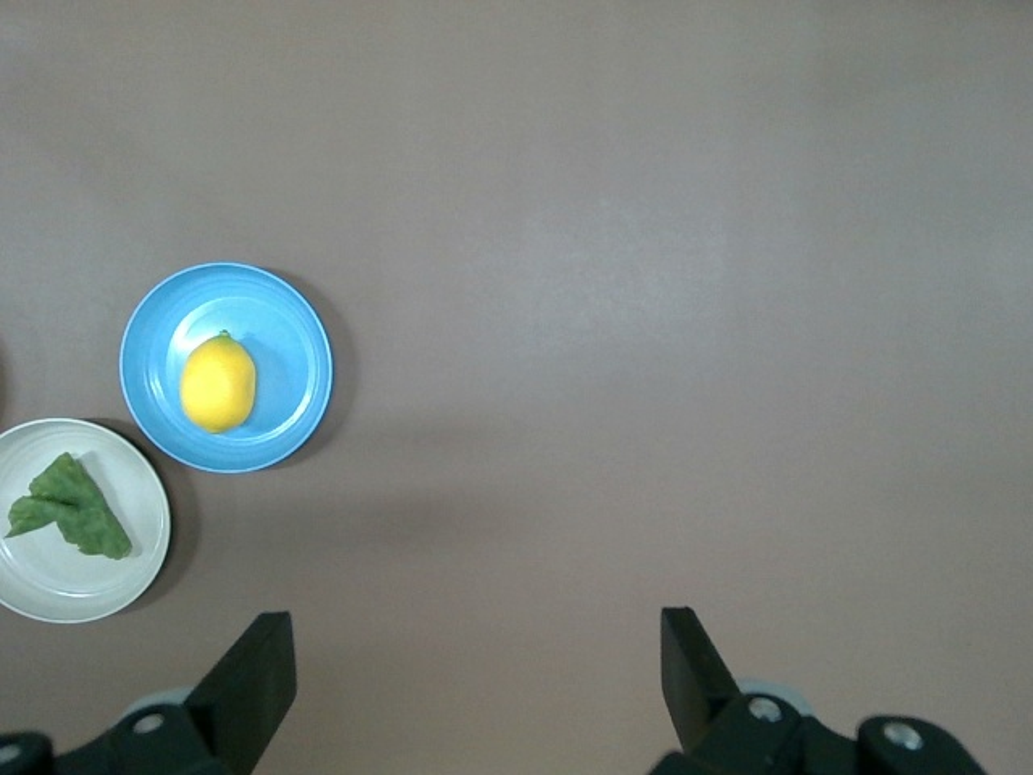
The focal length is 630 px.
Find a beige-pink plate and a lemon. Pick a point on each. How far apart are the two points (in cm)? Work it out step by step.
Beige-pink plate: at (65, 583), depth ≈ 61.2 cm
Lemon: at (218, 386), depth ≈ 54.5 cm
Difference in the image plane ≈ 26.9 cm
Depth difference = 61.2 - 54.5 = 6.7 cm
Total distance = √(difference in the image plane² + depth difference²) = √(26.9² + 6.7²) = 27.7 cm
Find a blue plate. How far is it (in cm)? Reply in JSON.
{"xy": [278, 323], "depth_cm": 59.9}
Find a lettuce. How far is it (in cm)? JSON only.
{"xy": [70, 506], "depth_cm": 59.9}
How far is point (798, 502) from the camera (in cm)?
63.3
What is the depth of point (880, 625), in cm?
64.5
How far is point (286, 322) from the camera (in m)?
0.599
